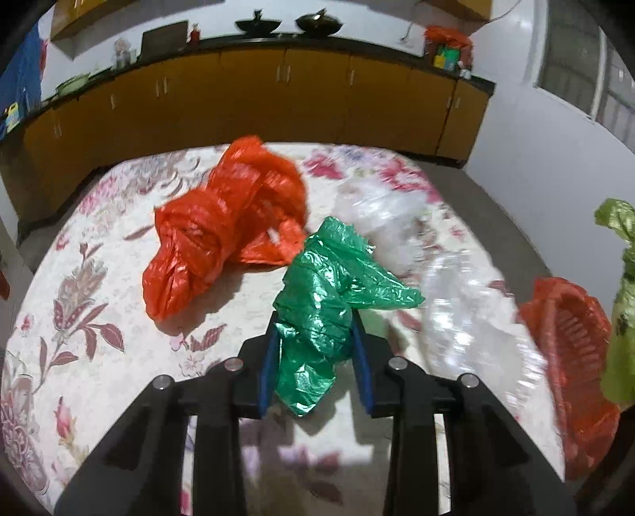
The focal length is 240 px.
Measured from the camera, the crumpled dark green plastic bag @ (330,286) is 10.9 cm away.
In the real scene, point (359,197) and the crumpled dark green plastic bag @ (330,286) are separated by 11.8 cm, point to point.
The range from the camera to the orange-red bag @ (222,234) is 15.2 cm.
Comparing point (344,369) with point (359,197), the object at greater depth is point (359,197).
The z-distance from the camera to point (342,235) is 13.8 cm.
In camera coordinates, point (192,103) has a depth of 110.8 cm.
